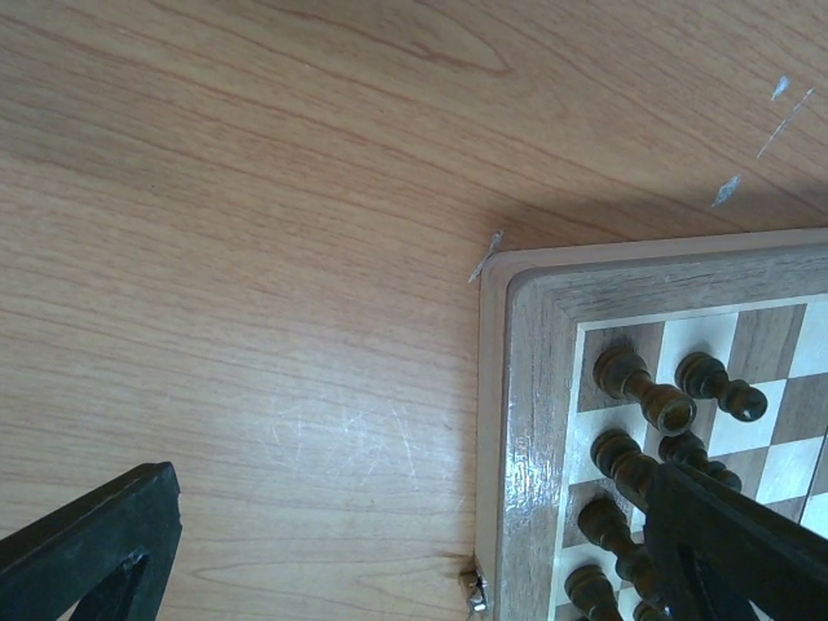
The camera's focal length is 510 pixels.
Input: What move in the plane at right angles to the fingers makes the tool tip face the board at x=740, y=298 head-on? Report lengths in cm. Roughly is fine.
Output: 11 centimetres right, 0 centimetres up.
